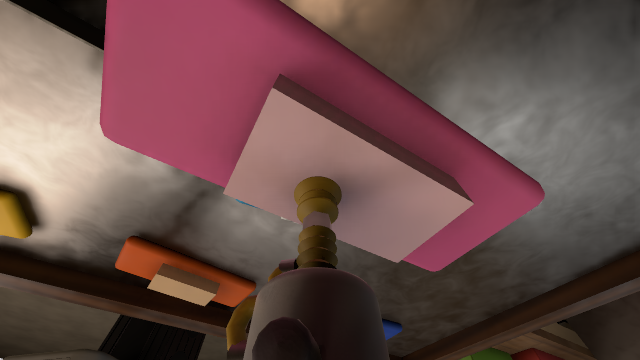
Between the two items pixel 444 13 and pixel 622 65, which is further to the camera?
pixel 622 65

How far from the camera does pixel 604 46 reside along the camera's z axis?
0.269 metres

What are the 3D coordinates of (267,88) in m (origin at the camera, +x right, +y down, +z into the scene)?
(-0.025, -0.044, 0.116)

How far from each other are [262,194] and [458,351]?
854 mm

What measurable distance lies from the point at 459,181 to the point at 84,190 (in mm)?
529

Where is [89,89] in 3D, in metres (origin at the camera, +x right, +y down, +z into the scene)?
(-0.285, -0.112, 0.296)

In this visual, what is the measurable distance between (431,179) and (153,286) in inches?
22.22

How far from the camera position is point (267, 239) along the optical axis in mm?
461

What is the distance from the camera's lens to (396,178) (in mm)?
119

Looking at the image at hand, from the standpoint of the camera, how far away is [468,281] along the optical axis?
547mm

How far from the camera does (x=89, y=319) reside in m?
2.415

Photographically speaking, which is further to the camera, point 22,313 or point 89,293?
point 22,313

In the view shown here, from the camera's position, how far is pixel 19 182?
0.381m

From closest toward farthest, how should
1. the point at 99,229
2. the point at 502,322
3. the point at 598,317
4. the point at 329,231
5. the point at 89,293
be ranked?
the point at 329,231
the point at 99,229
the point at 89,293
the point at 502,322
the point at 598,317

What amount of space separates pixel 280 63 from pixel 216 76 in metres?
0.031

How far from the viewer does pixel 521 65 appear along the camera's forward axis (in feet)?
0.920

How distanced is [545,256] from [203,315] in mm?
776

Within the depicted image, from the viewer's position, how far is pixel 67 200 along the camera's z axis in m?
0.403

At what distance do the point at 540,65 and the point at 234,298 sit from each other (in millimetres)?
664

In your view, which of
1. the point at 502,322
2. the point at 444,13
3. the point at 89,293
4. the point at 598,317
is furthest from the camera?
the point at 598,317

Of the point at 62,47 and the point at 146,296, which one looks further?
the point at 146,296

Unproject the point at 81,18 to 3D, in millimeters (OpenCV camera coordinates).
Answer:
(-245, -166, 247)

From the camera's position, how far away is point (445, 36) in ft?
0.864
